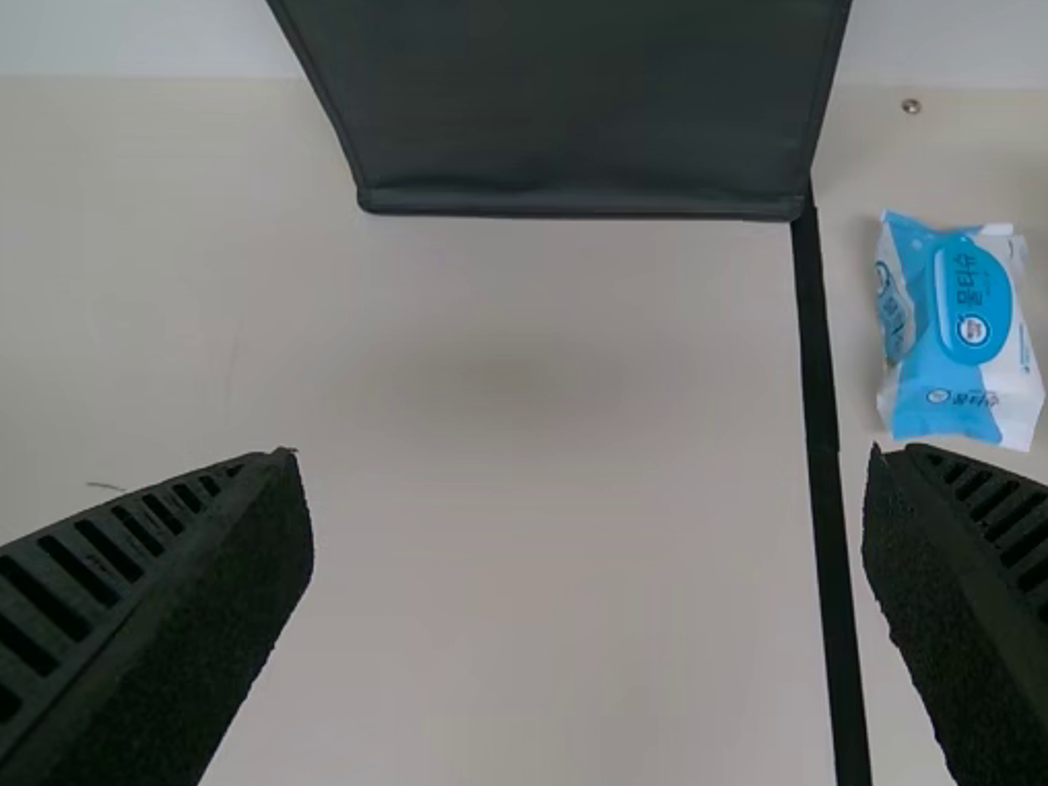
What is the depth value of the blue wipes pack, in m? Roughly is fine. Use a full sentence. The camera depth at the blue wipes pack is 0.44 m.
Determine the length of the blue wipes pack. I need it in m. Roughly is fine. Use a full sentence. The longest measurement of the blue wipes pack is around 0.12 m.
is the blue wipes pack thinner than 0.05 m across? No.
